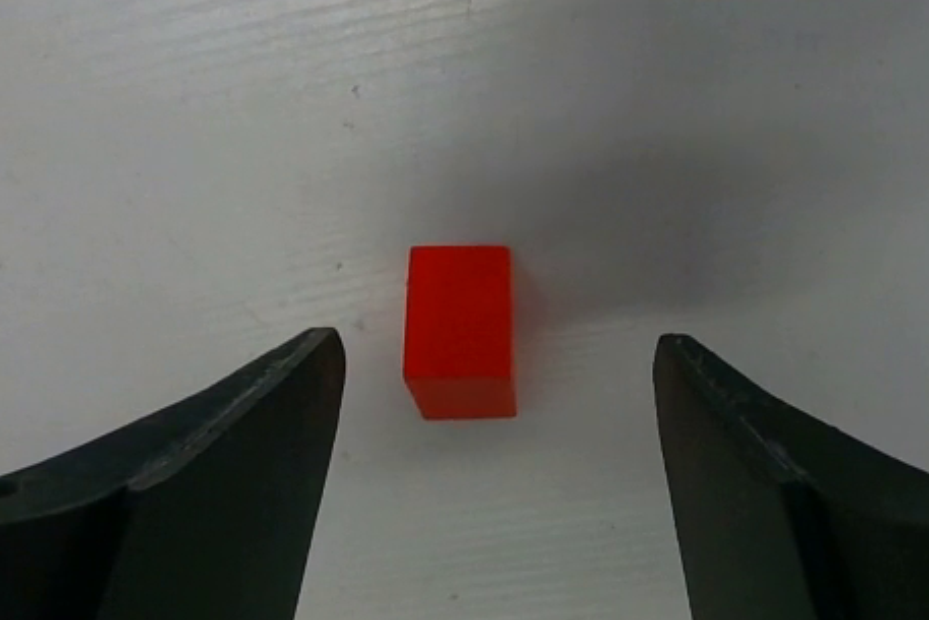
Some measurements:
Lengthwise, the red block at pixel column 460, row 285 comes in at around 4cm.
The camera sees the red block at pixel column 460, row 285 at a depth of 19cm.
